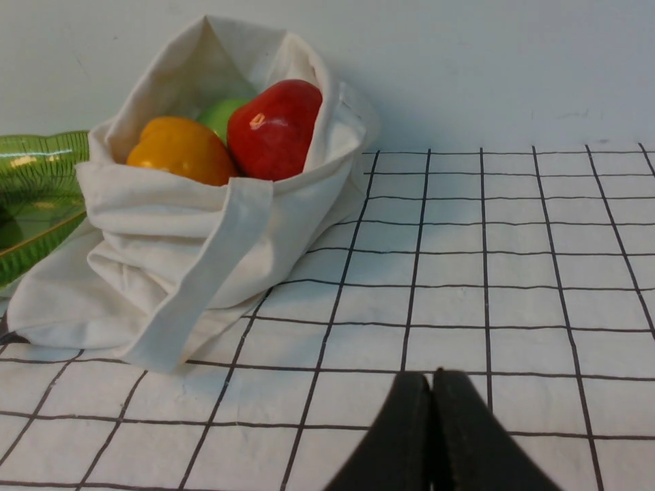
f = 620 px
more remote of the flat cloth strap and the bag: bag
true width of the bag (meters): 0.17
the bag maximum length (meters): 0.25
